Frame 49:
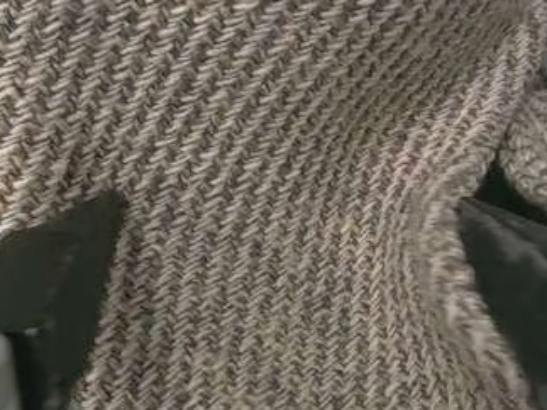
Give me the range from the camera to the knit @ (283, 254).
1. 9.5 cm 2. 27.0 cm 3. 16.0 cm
3
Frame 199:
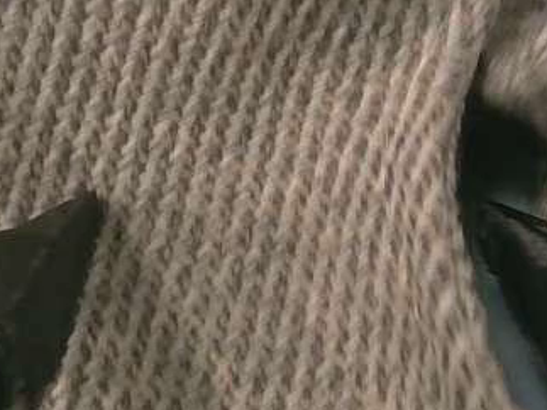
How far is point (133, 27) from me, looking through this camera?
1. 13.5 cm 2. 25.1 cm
1
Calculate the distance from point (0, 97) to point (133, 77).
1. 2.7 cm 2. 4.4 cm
1
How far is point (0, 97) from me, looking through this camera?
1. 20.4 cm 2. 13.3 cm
2
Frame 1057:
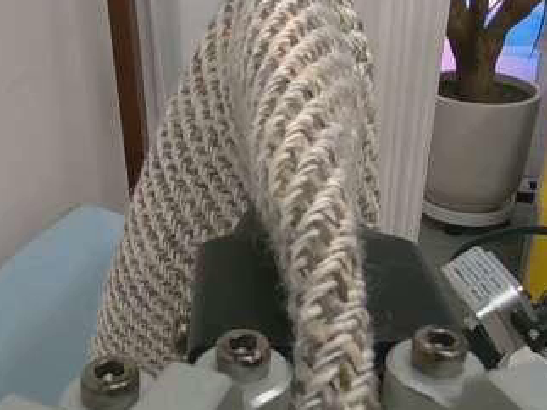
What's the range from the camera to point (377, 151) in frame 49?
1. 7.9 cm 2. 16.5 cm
2
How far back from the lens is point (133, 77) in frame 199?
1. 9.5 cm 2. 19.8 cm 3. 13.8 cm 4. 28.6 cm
3
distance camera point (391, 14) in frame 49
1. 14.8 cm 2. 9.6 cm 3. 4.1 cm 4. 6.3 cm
1
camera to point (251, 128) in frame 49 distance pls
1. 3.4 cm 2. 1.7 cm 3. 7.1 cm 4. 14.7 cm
4
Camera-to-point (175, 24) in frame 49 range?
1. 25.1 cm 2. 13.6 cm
2
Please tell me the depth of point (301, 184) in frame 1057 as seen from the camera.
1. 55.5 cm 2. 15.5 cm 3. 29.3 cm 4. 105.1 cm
2
